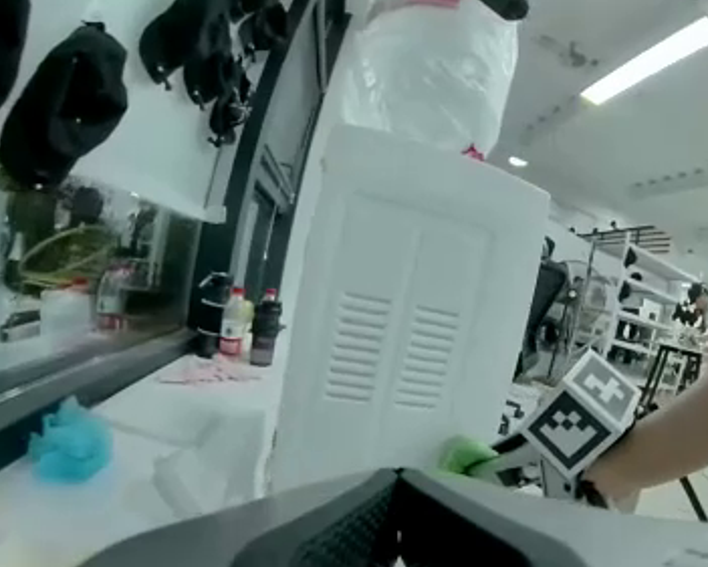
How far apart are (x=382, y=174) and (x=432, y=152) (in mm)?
62

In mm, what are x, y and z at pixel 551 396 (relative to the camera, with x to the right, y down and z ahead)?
(155, 88, 198)

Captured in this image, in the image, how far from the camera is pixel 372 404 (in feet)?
1.058

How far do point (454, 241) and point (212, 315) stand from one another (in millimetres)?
754

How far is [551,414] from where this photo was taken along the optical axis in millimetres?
196

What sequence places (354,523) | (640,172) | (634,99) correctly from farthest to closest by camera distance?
(640,172), (634,99), (354,523)

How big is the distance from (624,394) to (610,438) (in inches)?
1.78

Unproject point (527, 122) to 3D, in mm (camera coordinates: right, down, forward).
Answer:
(1982, -1985, 3079)

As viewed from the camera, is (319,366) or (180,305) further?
(180,305)

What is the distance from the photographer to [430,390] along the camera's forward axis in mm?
326

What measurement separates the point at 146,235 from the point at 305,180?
50.73 inches

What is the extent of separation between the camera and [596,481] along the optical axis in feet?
0.566

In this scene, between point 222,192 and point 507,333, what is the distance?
0.934 metres

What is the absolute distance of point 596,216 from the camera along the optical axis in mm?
4203

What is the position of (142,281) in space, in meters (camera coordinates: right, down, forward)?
(-0.587, -0.017, 0.774)

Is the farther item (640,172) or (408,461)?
(640,172)

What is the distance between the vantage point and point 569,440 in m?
0.181

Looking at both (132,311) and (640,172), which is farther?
(640,172)

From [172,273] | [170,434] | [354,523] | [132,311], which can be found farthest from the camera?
[172,273]

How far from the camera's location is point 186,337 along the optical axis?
0.847 m

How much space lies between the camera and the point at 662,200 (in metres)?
3.135

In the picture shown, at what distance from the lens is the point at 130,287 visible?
0.722m

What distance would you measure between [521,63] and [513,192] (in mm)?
2978
